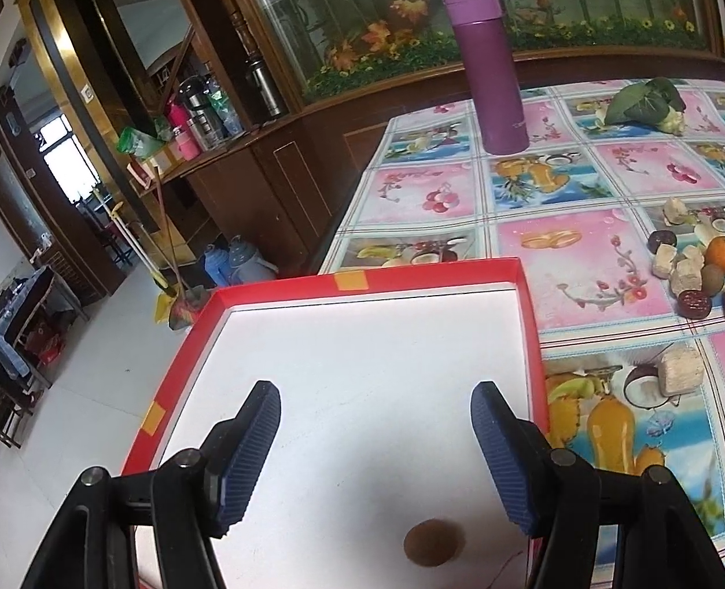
Based on this photo, what's the distance between pixel [263, 101] and the kiwi at [434, 541]? (in cm) Format: JSON
=> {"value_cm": 166.8}
When you look at this photo, can you tell me which of the two, the red tray at [533, 358] or the kiwi at [434, 541], is positioned farther away from the camera that took it? Format: JSON
=> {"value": "red tray"}
What's the difference between how far pixel [518, 165] is and how far pixel [411, 449] is from the camera? (in cm) Format: JSON
=> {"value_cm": 19.1}
ok so pixel [332, 553] and pixel [261, 223], which one is further away from the camera in this shot
Format: JSON
=> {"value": "pixel [261, 223]"}
does pixel [172, 147] sit further than 200 centimetres away from the lens
Format: JSON
=> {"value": false}
From the camera, how far is pixel [263, 101]? (in cm) Format: JSON
=> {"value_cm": 139.4}
What's the depth to pixel [191, 422]? (in cm) Format: JSON
=> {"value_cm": 24.1}
